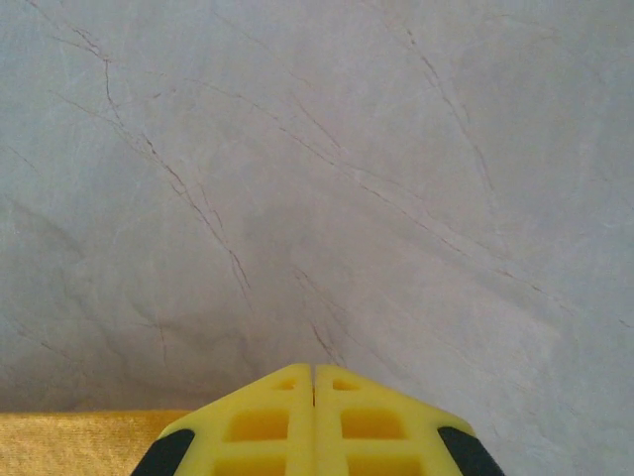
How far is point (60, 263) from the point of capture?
0.502 ft

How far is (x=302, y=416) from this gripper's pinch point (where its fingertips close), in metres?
0.027

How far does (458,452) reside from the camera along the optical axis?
0.185 feet

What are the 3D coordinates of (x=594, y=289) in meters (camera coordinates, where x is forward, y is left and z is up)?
(0.171, -0.126, -0.022)

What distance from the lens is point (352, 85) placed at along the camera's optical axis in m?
0.160

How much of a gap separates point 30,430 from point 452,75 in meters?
0.220

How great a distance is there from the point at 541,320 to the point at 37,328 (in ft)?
0.691

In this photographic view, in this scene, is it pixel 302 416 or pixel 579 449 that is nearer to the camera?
pixel 302 416

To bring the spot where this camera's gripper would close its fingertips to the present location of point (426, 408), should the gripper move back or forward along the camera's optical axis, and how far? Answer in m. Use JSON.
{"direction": "back", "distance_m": 0.023}

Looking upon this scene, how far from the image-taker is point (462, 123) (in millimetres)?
164

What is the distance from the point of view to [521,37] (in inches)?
6.50

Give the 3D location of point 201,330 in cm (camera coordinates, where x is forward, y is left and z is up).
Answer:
(15.8, 4.5, -3.7)

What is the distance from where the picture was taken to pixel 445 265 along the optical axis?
16.5cm

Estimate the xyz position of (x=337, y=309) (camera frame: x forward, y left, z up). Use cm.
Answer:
(16.2, -1.1, -2.9)

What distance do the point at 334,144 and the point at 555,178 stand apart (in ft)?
0.321

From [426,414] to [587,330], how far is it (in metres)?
0.147

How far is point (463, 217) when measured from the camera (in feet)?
0.542

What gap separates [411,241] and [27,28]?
17.4 cm

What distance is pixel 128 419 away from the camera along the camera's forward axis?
152 mm

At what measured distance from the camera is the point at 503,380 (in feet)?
0.552

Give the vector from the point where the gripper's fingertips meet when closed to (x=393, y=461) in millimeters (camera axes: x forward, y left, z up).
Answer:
(-35, -12, 2)

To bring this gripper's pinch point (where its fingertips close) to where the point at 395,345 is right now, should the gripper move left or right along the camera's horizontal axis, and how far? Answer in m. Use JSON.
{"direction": "right", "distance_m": 0.035}

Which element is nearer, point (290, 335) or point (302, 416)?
point (302, 416)

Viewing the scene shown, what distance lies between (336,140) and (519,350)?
12.1 cm

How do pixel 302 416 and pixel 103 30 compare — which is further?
pixel 103 30
